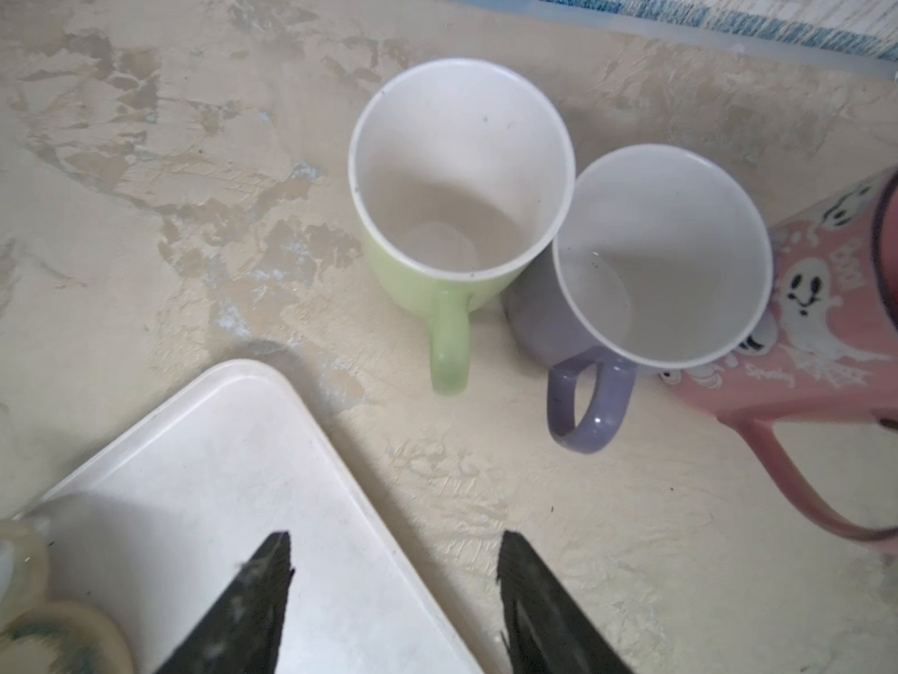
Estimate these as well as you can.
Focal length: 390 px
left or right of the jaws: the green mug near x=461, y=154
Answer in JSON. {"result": "right"}
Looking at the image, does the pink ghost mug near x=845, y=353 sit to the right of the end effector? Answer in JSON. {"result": true}
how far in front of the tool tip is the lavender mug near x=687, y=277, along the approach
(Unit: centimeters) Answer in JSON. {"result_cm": 11.8}
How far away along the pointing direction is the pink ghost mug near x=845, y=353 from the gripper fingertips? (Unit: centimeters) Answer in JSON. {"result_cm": 5.2}
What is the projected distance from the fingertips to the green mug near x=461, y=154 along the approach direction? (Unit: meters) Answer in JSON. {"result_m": 0.142}
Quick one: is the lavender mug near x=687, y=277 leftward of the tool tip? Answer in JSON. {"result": false}
